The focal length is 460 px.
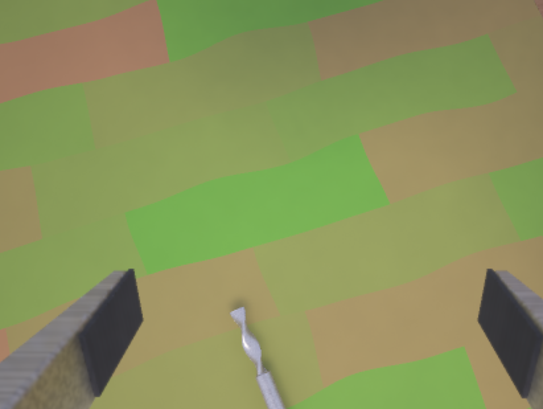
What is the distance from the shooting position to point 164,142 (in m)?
0.350

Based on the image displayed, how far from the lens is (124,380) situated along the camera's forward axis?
0.302m

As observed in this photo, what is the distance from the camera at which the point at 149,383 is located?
0.300 m

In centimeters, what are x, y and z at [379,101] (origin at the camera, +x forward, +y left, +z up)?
(34.6, -8.2, 7.7)

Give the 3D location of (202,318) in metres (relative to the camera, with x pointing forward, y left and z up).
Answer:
(0.310, 0.046, -0.078)

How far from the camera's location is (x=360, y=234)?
31.8cm

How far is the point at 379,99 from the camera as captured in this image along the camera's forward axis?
1.135ft

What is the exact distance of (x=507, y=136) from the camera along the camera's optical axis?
0.329 m

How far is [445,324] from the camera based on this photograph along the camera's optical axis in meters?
0.295

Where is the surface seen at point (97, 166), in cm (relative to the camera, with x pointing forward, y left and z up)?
(34.9, 12.7, 2.7)

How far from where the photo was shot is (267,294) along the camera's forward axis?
1.020ft

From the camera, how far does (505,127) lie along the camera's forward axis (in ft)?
1.088
